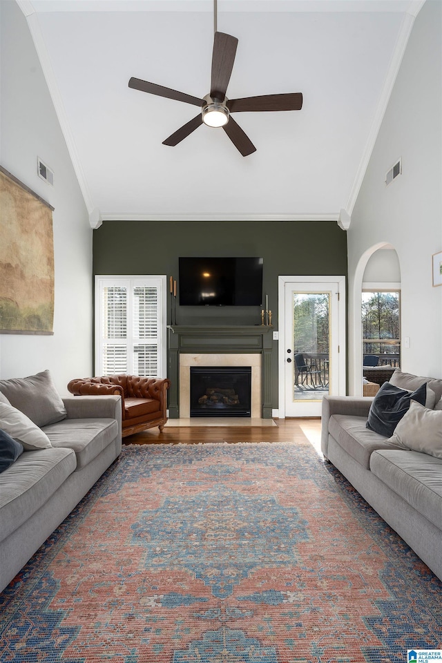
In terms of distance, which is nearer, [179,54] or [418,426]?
[418,426]

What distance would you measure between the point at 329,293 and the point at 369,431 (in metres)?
3.00

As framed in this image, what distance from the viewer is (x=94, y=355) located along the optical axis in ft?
18.1

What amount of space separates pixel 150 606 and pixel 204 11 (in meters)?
4.58

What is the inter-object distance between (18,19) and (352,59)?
126 inches

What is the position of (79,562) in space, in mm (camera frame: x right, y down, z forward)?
(-776, 1264, 2049)

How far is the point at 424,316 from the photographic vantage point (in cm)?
346

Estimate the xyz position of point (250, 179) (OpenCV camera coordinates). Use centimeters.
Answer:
(40, -206, 507)

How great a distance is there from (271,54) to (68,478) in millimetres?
4236

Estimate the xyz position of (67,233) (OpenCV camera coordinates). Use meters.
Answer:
(-1.90, -1.21, 4.62)

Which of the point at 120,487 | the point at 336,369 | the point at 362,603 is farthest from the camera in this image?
the point at 336,369

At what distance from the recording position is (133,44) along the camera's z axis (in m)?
3.69

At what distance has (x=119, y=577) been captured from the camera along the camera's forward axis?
1920 millimetres

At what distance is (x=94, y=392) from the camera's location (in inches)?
157

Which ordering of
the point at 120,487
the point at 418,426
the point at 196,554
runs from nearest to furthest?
the point at 196,554, the point at 418,426, the point at 120,487

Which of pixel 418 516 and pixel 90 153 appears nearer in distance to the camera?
pixel 418 516

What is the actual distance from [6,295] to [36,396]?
2.96 feet

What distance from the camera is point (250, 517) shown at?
2.53 meters

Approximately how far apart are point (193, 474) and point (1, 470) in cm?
163

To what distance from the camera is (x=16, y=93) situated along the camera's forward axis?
343cm

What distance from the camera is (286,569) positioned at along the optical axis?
6.50ft

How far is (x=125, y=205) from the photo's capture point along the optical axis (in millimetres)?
5430

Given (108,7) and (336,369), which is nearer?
(108,7)
